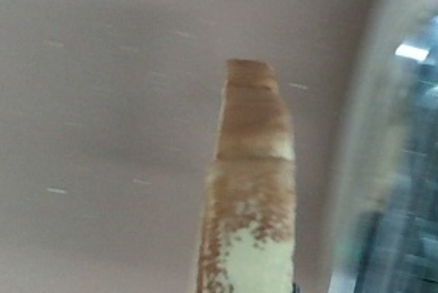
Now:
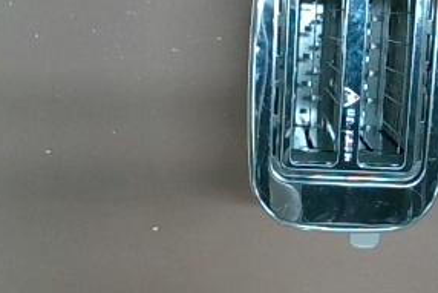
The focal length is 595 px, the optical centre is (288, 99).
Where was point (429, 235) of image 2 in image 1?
out of view
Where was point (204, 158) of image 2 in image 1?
hidden
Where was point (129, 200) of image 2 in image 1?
[155, 266]
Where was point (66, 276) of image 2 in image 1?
out of view
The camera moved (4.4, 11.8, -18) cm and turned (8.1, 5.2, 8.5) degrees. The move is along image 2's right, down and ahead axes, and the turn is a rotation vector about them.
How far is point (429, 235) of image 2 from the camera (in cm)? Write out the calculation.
Match in image 1: out of view, so can't triangulate
Depth by eye ≈ 65.3 cm
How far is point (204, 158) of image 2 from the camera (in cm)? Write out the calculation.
Match in image 1: hidden, so can't triangulate
Depth by eye ≈ 63.8 cm
